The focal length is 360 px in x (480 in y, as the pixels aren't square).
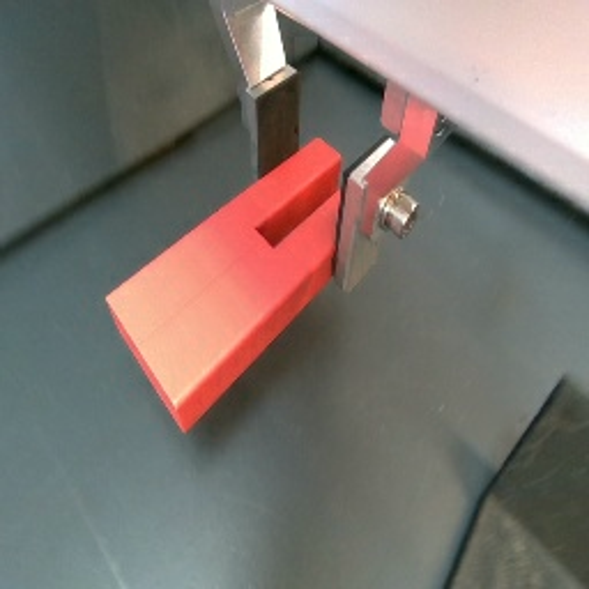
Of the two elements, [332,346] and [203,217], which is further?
[203,217]

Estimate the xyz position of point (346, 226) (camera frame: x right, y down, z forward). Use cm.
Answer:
(1.9, -1.7, 11.6)

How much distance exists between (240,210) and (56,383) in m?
0.093

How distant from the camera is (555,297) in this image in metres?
0.183

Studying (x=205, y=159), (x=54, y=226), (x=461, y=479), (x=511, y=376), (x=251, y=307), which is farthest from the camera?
(x=205, y=159)

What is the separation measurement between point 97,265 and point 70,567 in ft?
0.327

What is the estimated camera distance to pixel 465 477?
13.8 centimetres

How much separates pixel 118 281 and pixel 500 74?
163 mm

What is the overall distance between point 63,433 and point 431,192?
0.208 meters

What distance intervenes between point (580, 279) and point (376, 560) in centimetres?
16.1

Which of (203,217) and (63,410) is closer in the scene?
(63,410)

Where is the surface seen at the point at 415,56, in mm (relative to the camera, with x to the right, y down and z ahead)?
(25, -35, 70)

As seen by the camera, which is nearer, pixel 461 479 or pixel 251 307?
pixel 251 307

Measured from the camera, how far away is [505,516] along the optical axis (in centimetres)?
12.5

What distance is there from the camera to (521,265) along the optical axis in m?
0.192

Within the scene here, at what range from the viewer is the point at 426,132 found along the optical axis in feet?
0.323

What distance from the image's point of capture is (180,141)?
0.734 feet

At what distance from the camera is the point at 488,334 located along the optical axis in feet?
0.557

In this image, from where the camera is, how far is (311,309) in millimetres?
171

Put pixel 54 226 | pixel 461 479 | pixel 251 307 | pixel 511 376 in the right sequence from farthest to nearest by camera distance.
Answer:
pixel 54 226
pixel 511 376
pixel 461 479
pixel 251 307

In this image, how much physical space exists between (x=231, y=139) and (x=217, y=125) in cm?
1.5

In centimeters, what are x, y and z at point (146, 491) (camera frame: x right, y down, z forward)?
(-5.1, 5.3, 12.9)

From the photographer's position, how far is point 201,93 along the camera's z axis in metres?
0.221
